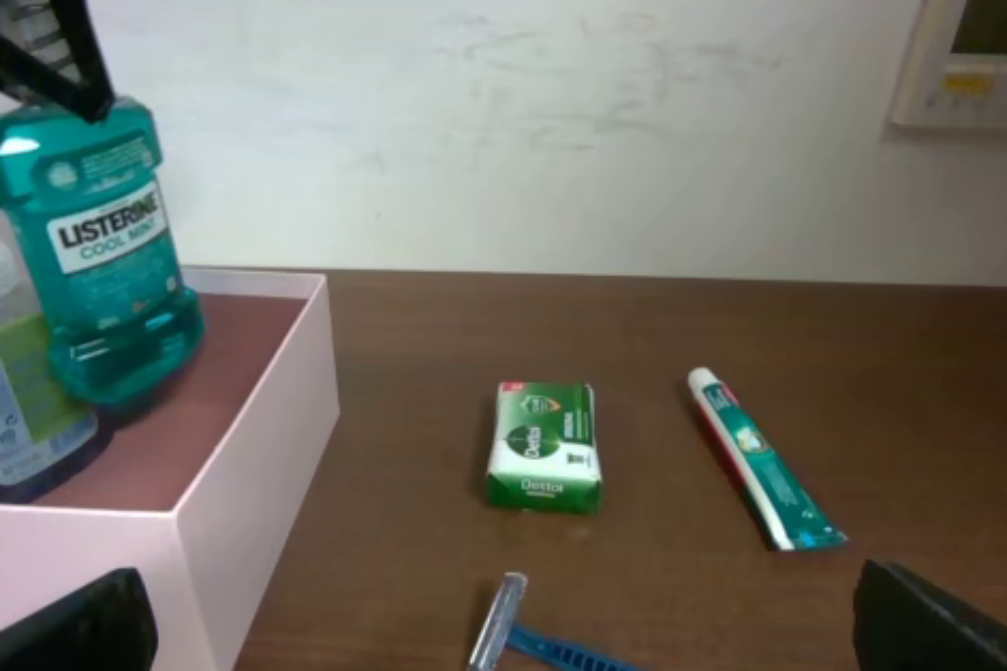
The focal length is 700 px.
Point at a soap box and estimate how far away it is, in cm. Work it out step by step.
Position in the image: (541, 464)
Edge pixels: (492, 447), (595, 447)
Size in pixels = 595 − 492 = 103 px
True size ≈ 5.3 cm
Distance from the camera = focal length × true size / size in pixels = 700 × 5.3 / 103 = 36.0 cm
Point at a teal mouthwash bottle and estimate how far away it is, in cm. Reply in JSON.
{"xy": [67, 169], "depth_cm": 27.5}
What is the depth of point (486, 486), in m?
0.351
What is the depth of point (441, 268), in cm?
63.2
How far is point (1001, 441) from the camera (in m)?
0.421
